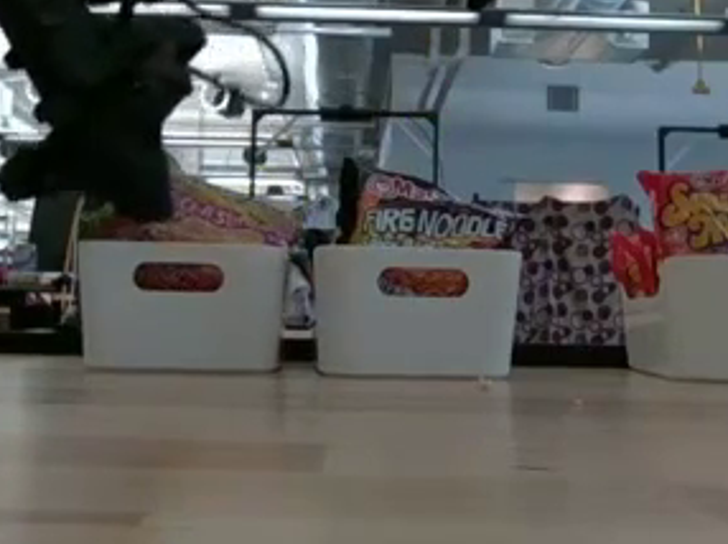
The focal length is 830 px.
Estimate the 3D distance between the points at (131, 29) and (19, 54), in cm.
10.5
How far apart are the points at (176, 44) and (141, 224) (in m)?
0.123
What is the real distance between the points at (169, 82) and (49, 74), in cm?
8.8
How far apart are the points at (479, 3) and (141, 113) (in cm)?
26.2
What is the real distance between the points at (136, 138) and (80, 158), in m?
0.040
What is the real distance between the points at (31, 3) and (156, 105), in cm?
10.0
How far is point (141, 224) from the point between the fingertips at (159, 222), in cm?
1.2
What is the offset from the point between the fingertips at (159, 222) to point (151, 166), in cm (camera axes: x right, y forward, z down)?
-0.2, -1.0, -3.6
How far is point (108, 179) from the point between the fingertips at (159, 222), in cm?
4.4
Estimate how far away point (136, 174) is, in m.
0.521
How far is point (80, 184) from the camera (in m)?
0.541
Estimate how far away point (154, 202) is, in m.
0.529
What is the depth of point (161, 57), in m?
0.508
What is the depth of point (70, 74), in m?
0.514
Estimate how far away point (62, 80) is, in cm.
51.7
